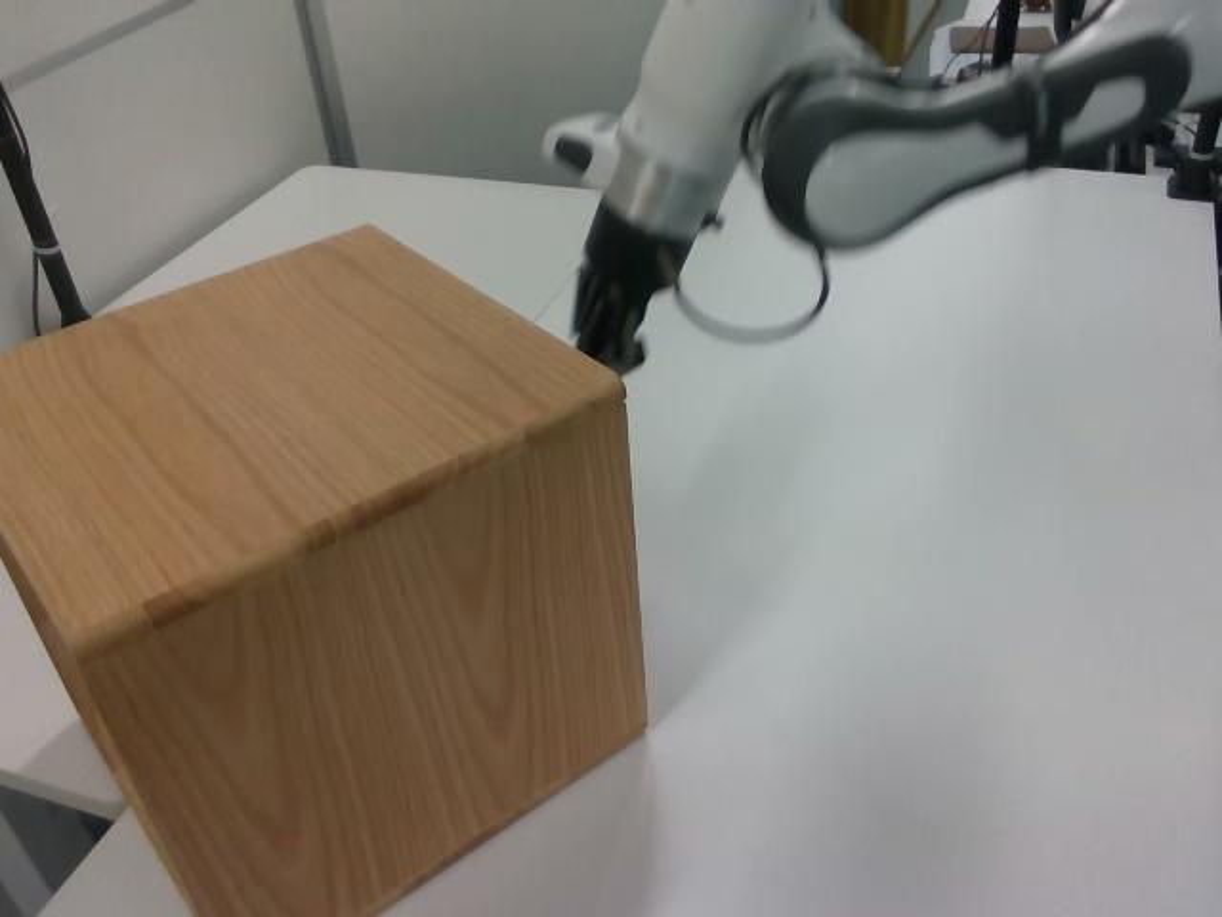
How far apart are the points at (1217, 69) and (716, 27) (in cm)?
30.6
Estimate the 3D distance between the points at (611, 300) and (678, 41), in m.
0.20
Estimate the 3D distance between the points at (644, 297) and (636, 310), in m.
0.01
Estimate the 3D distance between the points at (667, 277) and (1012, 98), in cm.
26.6
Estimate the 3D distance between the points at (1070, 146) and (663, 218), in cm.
26.0
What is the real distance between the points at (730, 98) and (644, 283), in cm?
14.8
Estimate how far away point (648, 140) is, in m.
0.77
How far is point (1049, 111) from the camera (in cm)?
68.5
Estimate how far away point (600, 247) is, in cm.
83.5
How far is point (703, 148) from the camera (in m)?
0.77
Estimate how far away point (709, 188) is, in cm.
79.0
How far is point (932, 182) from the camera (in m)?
0.70
